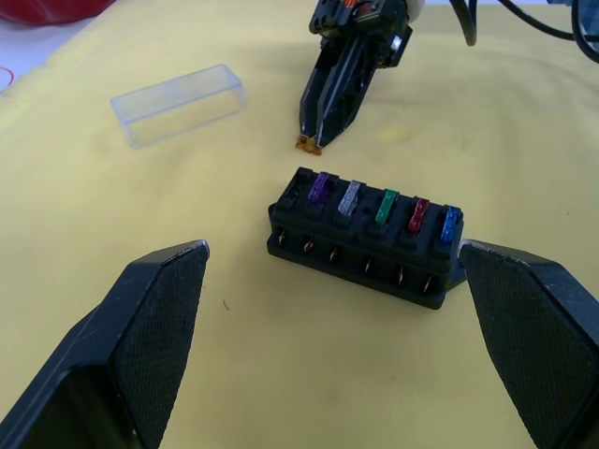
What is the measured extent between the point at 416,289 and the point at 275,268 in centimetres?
7.1

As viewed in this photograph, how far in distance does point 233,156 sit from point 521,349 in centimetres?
21.4

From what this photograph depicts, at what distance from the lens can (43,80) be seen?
347 millimetres

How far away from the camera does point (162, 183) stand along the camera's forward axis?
0.242 m

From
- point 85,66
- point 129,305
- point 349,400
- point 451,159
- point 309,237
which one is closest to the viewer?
point 129,305

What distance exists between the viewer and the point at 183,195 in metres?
0.234

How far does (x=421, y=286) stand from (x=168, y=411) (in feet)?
0.422

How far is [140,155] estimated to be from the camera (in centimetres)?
26.3

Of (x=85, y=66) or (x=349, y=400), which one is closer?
(x=349, y=400)

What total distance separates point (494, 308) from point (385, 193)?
0.351 feet

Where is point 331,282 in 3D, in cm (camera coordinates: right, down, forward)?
(1.6, 2.9, 18.7)

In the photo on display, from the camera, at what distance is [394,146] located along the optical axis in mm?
252

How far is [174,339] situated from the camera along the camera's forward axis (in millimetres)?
76

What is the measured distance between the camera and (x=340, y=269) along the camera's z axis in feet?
0.602

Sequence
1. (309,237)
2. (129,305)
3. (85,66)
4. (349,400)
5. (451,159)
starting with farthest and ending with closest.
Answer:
(85,66), (451,159), (309,237), (349,400), (129,305)

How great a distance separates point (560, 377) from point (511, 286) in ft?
0.065

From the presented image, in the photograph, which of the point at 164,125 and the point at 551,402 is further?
the point at 164,125

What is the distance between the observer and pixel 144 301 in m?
0.065

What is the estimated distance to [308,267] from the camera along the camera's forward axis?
0.636 ft

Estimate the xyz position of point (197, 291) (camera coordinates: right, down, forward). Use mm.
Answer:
(-26, 17, 93)

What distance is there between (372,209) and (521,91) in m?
0.203

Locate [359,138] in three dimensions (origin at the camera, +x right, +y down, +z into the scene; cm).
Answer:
(4.1, -6.0, 25.9)

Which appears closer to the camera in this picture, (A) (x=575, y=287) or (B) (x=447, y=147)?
(A) (x=575, y=287)
